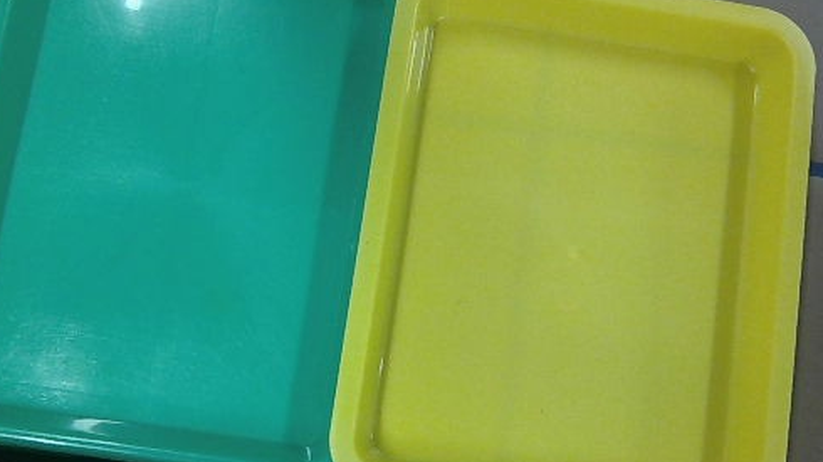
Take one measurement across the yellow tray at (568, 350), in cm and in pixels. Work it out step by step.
True size ≈ 25.8 cm
Edge pixels: (364, 222), (798, 284)
Size in the image = √((798 - 364)² + (284 - 222)²) = 438 px
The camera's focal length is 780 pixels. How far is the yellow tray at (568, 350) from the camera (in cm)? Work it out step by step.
Depth = focal length × true size / size in the image = 780 × 25.8 / 438 = 45.9 cm
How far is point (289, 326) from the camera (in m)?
0.473
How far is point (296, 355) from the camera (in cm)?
47.1
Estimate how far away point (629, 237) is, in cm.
48.9
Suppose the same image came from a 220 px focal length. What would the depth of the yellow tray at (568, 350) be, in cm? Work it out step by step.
Depth = focal length × true size / size in the image = 220 × 25.8 / 438 = 13.0 cm
